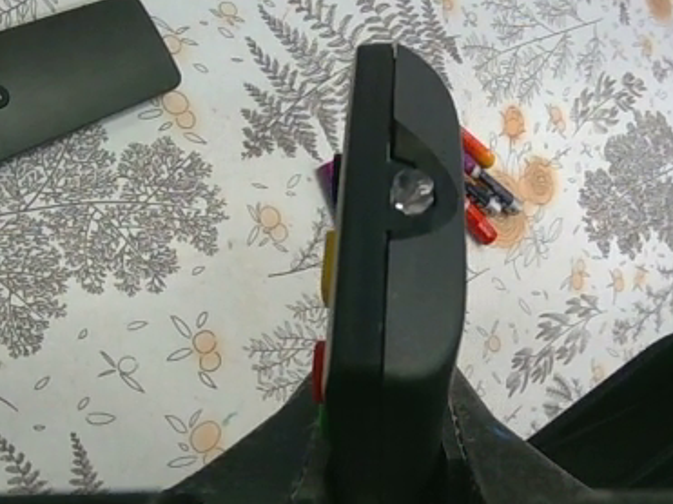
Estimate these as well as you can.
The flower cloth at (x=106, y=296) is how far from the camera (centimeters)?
It's roughly 26.4 cm from the lens.
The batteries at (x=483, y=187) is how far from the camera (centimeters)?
It's roughly 38.1 cm from the lens.
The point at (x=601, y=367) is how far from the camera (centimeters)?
It's roughly 43.8 cm from the lens.
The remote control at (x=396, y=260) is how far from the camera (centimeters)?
It's roughly 7.2 cm from the lens.
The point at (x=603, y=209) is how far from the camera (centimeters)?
It's roughly 46.1 cm from the lens.
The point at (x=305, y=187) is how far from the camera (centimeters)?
It's roughly 32.2 cm from the lens.
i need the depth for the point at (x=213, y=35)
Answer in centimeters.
Around 30.6 cm.
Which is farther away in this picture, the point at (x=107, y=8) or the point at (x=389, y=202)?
The point at (x=107, y=8) is the farther one.
